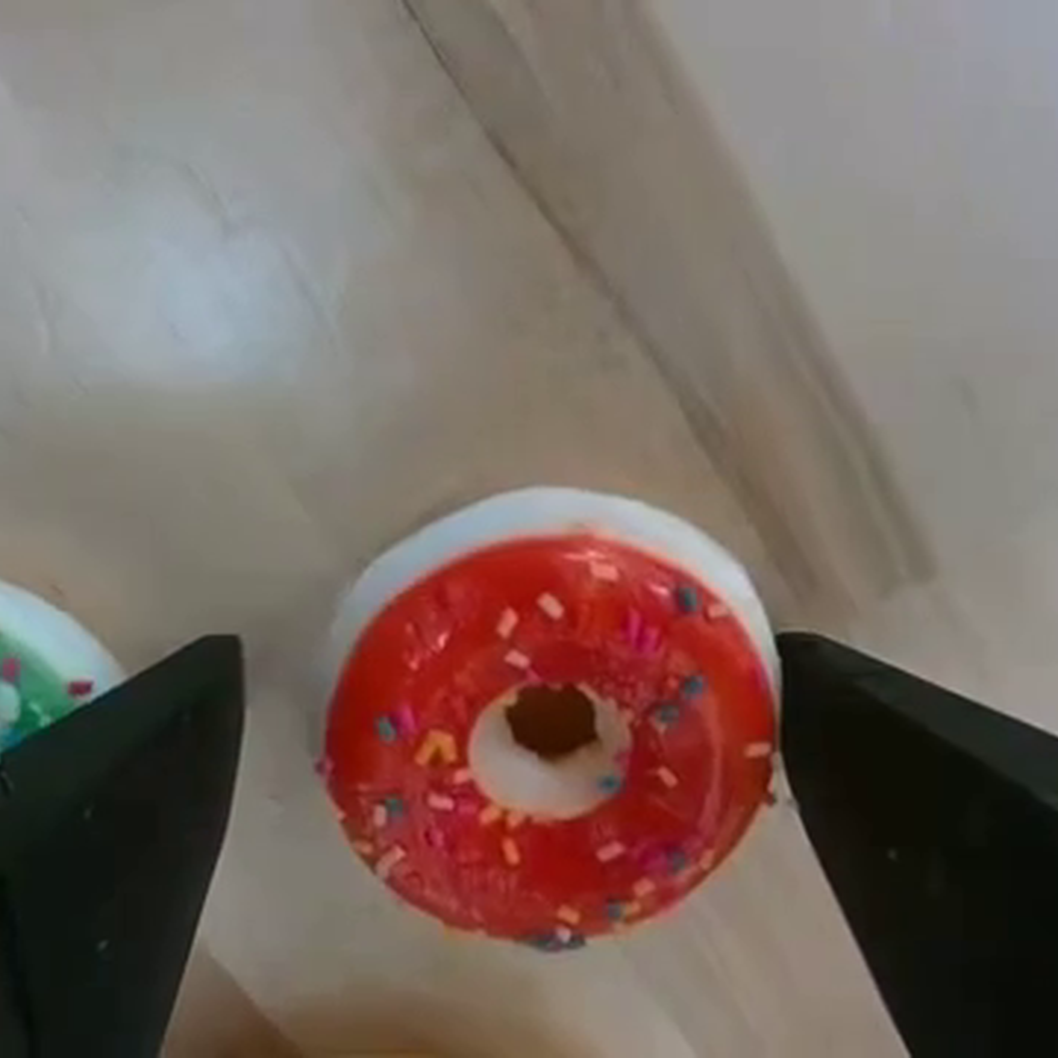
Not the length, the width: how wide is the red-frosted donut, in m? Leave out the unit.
0.041
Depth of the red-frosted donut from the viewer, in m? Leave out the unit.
0.099
